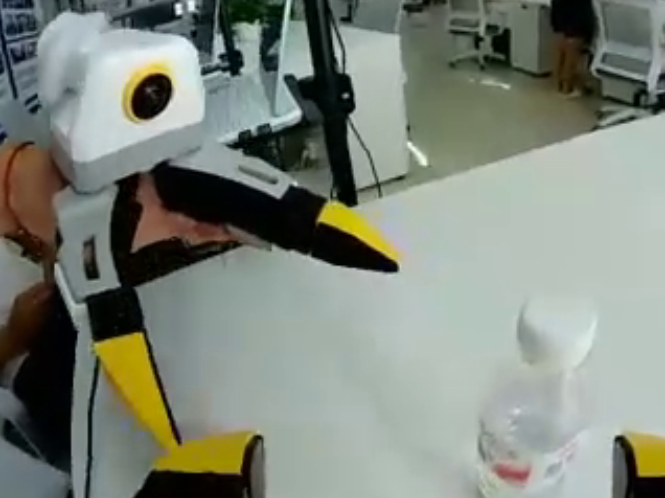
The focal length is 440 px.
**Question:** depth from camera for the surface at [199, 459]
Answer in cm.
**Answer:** The depth is 9.3 centimeters.

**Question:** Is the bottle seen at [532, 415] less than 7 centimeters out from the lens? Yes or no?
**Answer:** no

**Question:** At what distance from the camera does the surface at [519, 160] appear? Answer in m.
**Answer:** Its depth is about 0.642 meters.

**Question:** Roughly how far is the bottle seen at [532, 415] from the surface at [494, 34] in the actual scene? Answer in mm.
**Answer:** Roughly 4761 millimeters.

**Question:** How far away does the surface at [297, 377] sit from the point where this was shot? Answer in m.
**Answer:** Its depth is about 0.379 meters.

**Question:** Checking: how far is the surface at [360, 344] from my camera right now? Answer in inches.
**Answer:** About 15.6 inches.

